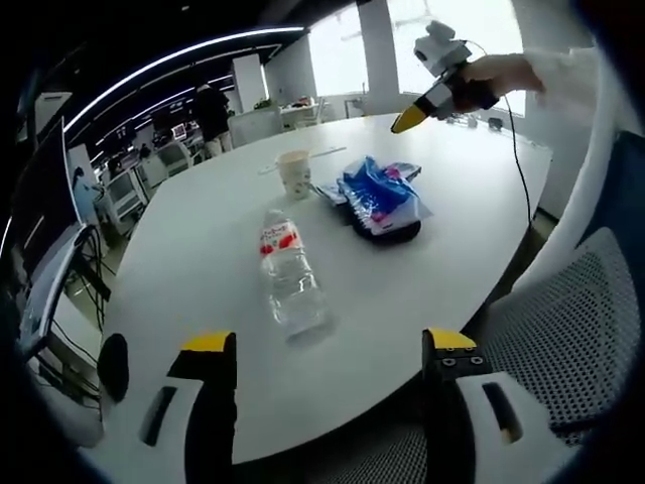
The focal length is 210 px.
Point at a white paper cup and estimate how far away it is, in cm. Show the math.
Pixel: (294, 168)
Edges: (280, 176), (309, 174)
Apparent size = √((309 − 280)² + (176 − 174)²) = 29 px
Physical size ≈ 5.4 cm
Depth = focal length × physical size / apparent size = 210 × 5.4 / 29 = 39.1 cm
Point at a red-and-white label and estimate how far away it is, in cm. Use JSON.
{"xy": [278, 237], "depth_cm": 22.6}
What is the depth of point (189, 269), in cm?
28.6
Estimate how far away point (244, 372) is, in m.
0.16
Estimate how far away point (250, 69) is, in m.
4.01
